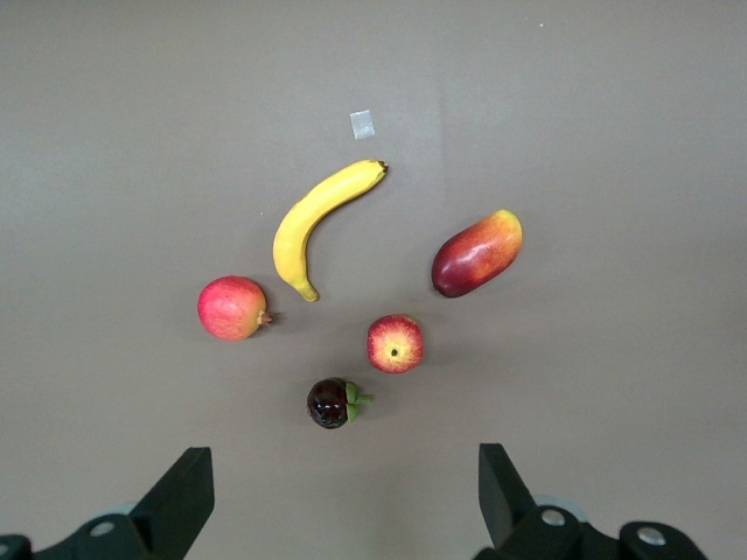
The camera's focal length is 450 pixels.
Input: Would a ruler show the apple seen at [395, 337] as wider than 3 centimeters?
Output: Yes.
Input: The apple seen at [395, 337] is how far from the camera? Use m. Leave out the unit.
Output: 0.520
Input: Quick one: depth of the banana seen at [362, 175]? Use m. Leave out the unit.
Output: 0.518
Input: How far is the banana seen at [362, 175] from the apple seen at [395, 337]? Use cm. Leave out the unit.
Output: 18.9
